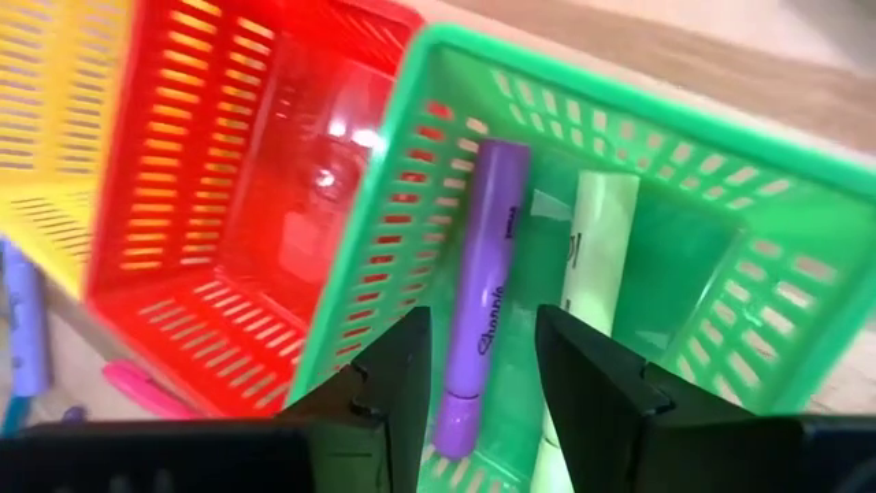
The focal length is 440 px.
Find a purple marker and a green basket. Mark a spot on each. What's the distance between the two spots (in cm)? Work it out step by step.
Purple marker: pixel (482, 293), depth ≈ 15.4 cm
Green basket: pixel (602, 206), depth ≈ 13.6 cm
Gap across the image ≈ 4.6 cm
Depth gap = 15.4 - 13.6 = 1.8 cm
Total distance = √(gap across the image² + depth gap²) = √(4.6² + 1.8²) = 4.9 cm
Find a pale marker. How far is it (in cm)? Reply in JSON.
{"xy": [591, 293], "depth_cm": 14.0}
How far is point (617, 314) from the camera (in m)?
0.152
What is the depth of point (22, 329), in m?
0.295
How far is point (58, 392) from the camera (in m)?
0.312
